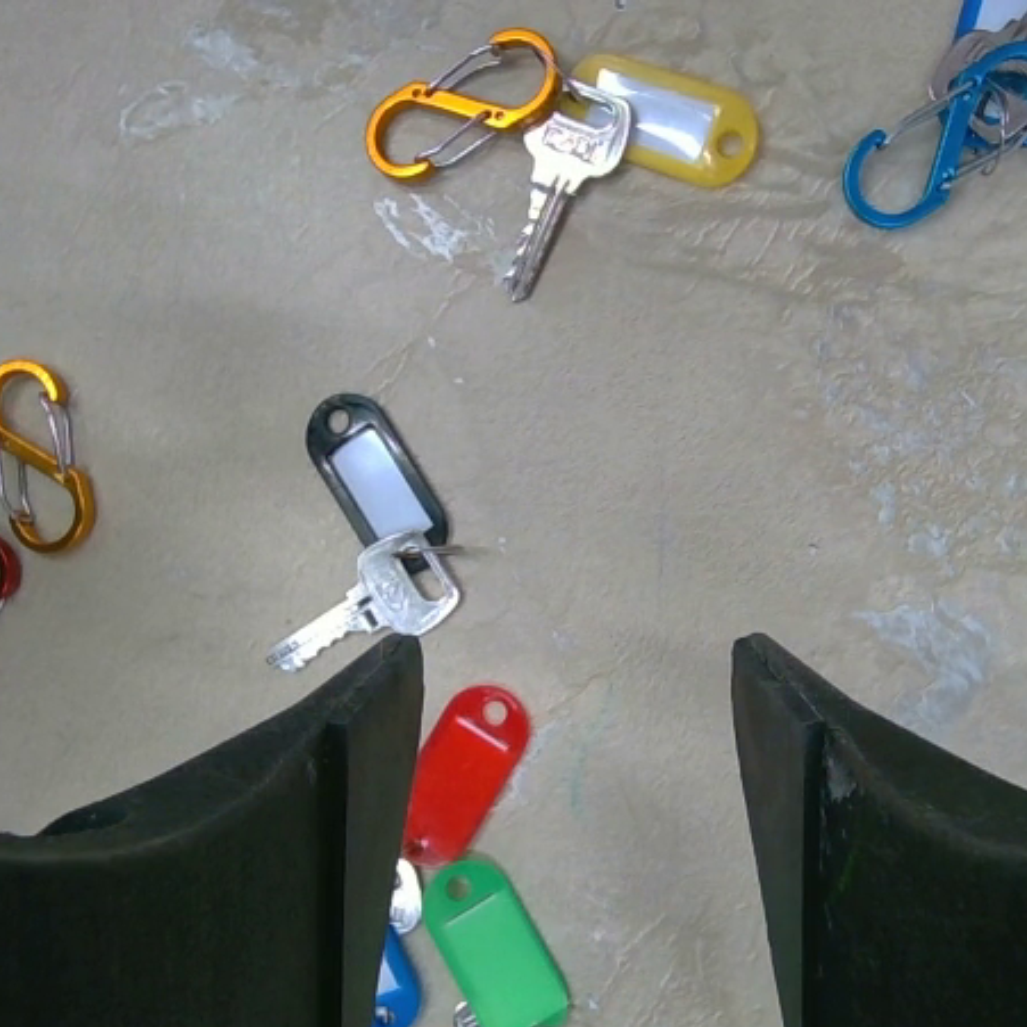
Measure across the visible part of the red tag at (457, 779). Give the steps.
Real span ~ 4.9 cm
Opposite edges: (416, 864), (503, 689)
Span in pixels = sqrt((503 - 416)**2 + (864 - 689)**2) = 195 px
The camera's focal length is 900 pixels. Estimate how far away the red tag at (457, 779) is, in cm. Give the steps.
Distance from the camera = focal length * real span / span in pixels = 900 * 4.9 / 195 = 22.6 cm
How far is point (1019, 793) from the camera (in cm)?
8.3
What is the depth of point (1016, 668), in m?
0.206
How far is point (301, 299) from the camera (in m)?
0.226
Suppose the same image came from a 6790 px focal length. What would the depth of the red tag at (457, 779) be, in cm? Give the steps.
Distance from the camera = focal length * real span / span in pixels = 6790 * 4.9 / 195 = 170.6 cm
